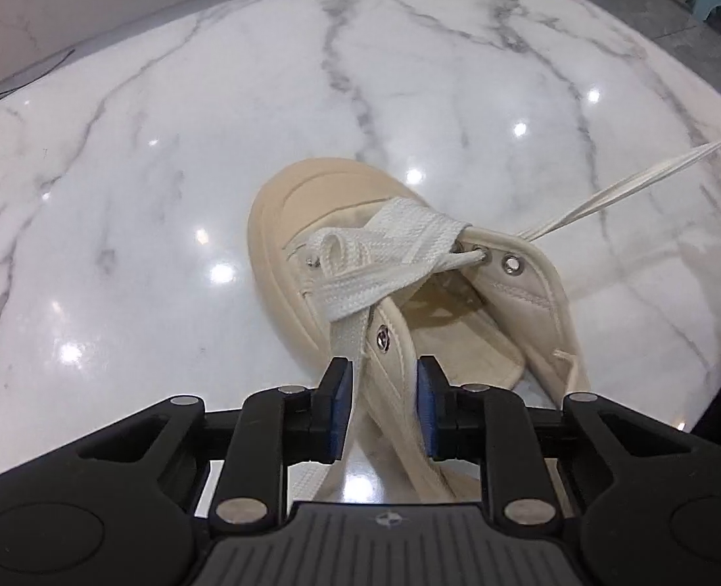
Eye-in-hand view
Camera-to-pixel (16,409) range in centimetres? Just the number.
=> 23.8
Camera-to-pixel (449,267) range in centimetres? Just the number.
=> 19.5
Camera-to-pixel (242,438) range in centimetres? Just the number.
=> 9.2
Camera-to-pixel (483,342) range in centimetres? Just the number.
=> 21.6
